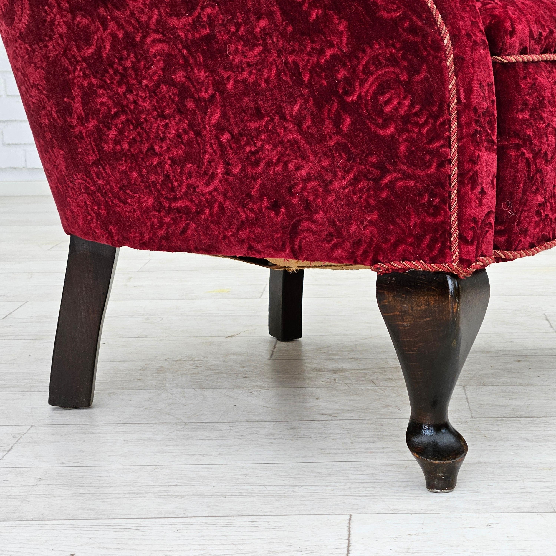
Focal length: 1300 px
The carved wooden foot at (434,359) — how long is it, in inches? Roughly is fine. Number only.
7
